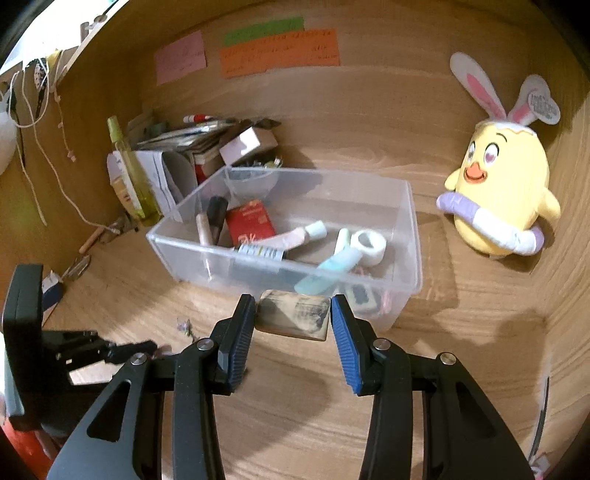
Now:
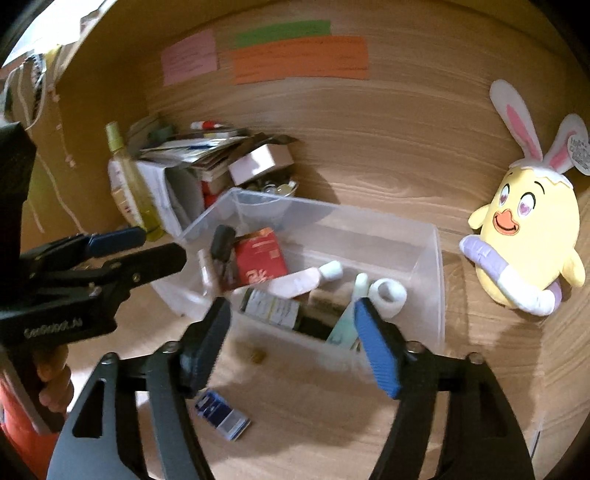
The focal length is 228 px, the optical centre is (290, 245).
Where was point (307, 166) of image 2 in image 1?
[290, 147]
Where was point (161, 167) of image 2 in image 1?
[159, 152]
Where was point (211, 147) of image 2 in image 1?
[203, 132]
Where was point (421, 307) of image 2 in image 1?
[401, 251]
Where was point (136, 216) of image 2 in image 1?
[135, 202]
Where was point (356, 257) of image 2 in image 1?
[338, 219]
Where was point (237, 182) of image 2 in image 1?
[227, 163]
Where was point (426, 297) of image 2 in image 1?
[404, 240]
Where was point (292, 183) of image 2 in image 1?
[277, 161]
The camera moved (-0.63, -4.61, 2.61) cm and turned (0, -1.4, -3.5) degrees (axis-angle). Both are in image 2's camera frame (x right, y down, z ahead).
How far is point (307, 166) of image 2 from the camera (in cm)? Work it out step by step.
Match in image 1: (290, 147)
Lens distortion: too large to triangulate
Estimated depth: about 35.2 cm
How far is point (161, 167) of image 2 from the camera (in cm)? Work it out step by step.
Match in image 1: (159, 152)
Lens distortion: too large to triangulate
Estimated depth: about 25.3 cm
